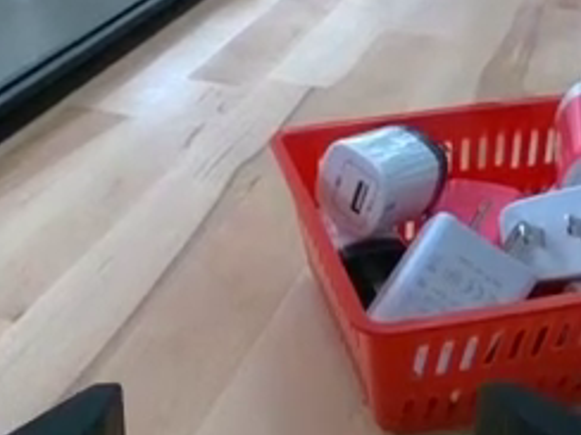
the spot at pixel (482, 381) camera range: 22.5 centimeters
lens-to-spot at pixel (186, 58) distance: 48.5 centimeters
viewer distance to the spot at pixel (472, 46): 49.9 centimeters
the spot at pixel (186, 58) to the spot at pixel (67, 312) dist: 24.0 centimeters
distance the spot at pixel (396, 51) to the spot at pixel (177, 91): 14.1 centimeters
